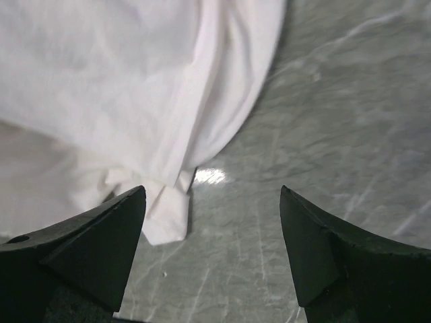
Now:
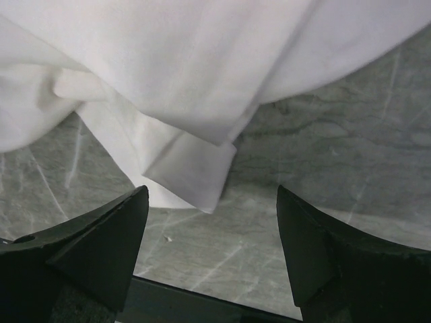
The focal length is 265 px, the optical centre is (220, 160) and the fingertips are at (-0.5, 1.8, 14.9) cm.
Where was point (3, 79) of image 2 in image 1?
[81, 183]
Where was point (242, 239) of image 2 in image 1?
[207, 261]
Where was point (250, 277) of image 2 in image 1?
[222, 298]
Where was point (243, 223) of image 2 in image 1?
[205, 248]
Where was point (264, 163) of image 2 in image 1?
[205, 203]
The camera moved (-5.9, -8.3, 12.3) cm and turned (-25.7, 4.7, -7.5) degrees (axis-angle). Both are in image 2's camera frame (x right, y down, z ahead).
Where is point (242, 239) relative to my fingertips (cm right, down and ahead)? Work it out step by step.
Match in image 1: (207, 261)
Lens distortion: small
Without the rotation = (207, 261) rotated by (25.7, -4.7, 7.5) degrees = (181, 134)
Parallax in y = 134 - 239 = -105 px
Pixels from centre = 134 - 160 = -26 px
Depth = (focal length × move down - pixels from centre × move ahead) / parallax = (265 × (-8.3) - (-26) × 12.3) / (-105) = (-2199.5 - (-319.8)) / (-105) = -1879.7 / (-105) = 17.9 cm
Right of the camera = (x - centre x) × depth / focal length = (242 - 220) × 17.9 / 265 = 1.5 cm
Down from the camera = (y - centre y) × depth / focal length = (239 - 160) × 17.9 / 265 = 5.3 cm
From the fingertips = (right, down, depth) - fingertips = (1.5, 5.3, 17.9) - (-0.5, 1.8, 14.9) = (2.0, 3.5, 3.0) cm
Would the fingertips close on that exact spot? no
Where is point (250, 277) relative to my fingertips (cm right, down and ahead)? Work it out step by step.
Match in image 1: (222, 298)
Lens distortion: small
Without the rotation = (222, 298) rotated by (25.7, -4.7, 7.5) degrees = (192, 167)
Parallax in y = 167 - 277 = -110 px
Pixels from centre = 167 - 160 = 7 px
Depth = (focal length × move down - pixels from centre × move ahead) / parallax = (265 × (-8.3) - 7 × 12.3) / (-110) = (-2199.5 - 86.1) / (-110) = -2285.6 / (-110) = 20.8 cm
Right of the camera = (x - centre x) × depth / focal length = (250 - 220) × 20.8 / 265 = 2.4 cm
Down from the camera = (y - centre y) × depth / focal length = (277 - 160) × 20.8 / 265 = 9.2 cm
From the fingertips = (right, down, depth) - fingertips = (2.4, 9.2, 20.8) - (-0.5, 1.8, 14.9) = (2.9, 7.4, 5.9) cm
Would the fingertips close on that exact spot? no
